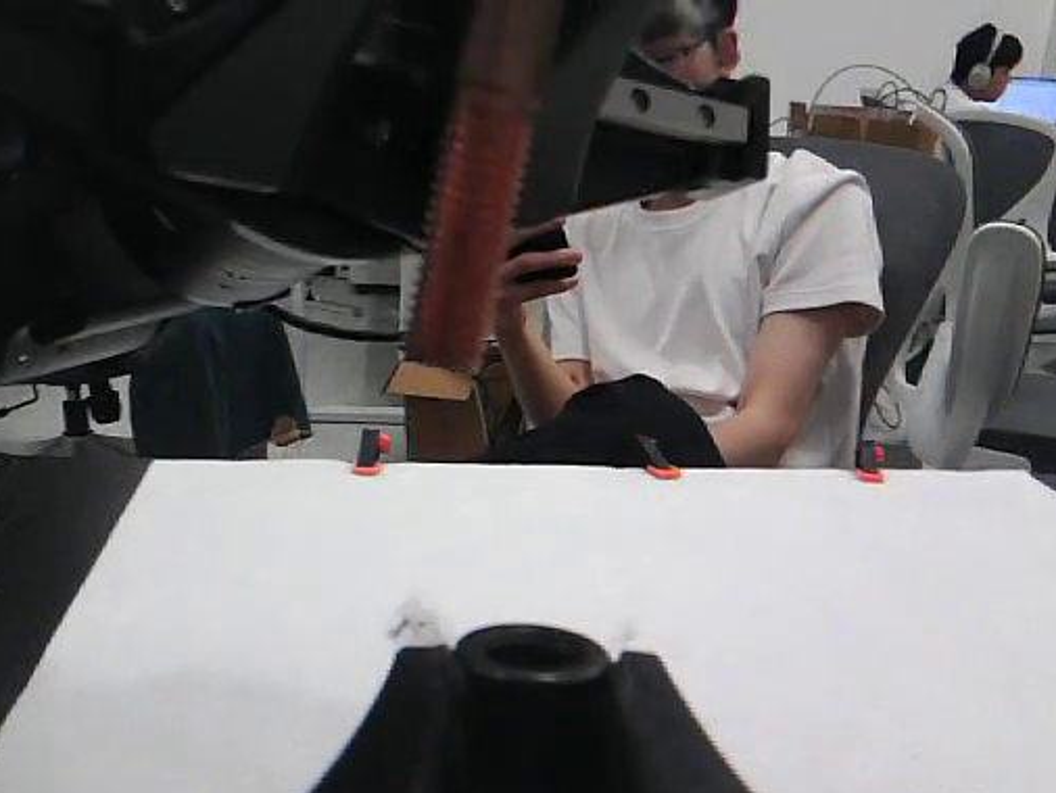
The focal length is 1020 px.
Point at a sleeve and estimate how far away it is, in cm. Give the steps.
Position in the image: (825, 261)
Edges: (822, 174), (822, 305)
Span in the image = 305 - 174 = 131 px
Actual span ~ 12.7 cm
Distance = focal length * actual span / span in the image = 1020 * 12.7 / 131 = 98.9 cm
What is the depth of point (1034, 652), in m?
0.483
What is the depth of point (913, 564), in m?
0.569
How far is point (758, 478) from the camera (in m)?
0.678
